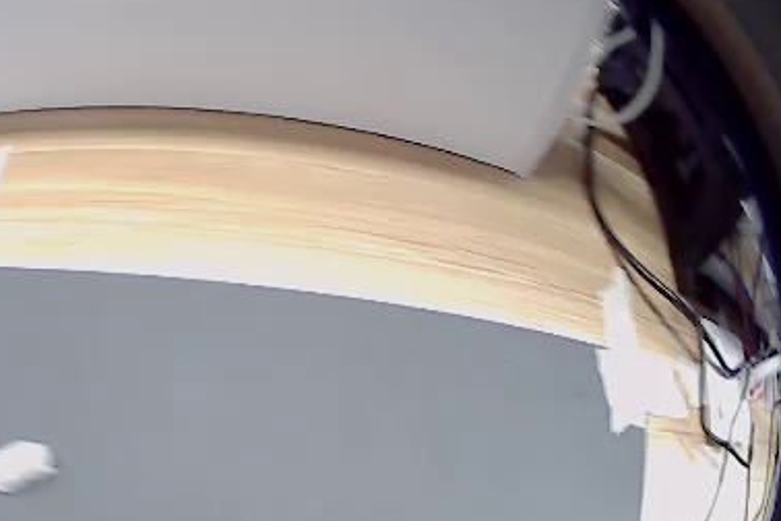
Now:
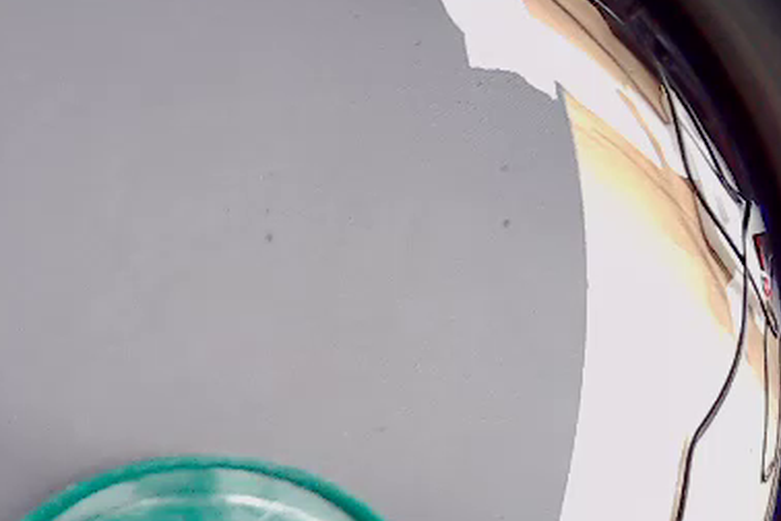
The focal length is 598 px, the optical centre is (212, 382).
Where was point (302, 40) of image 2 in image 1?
[562, 451]
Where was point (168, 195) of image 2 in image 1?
out of view
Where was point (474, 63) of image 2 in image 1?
[613, 429]
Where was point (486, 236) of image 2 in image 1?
out of view
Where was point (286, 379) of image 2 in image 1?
out of view
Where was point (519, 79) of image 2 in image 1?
[631, 424]
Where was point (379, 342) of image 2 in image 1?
out of view
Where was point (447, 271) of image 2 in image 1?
out of view
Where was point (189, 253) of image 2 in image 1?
out of view
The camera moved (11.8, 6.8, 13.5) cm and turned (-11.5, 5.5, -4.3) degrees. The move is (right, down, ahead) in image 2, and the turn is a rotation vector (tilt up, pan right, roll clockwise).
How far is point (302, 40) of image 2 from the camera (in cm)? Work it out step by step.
Match in image 1: (562, 451)
Lens distortion: too large to triangulate
Depth ≈ 9.8 cm
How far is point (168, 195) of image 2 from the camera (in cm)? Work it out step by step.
Match in image 1: out of view, so can't triangulate
Depth ≈ 9.5 cm
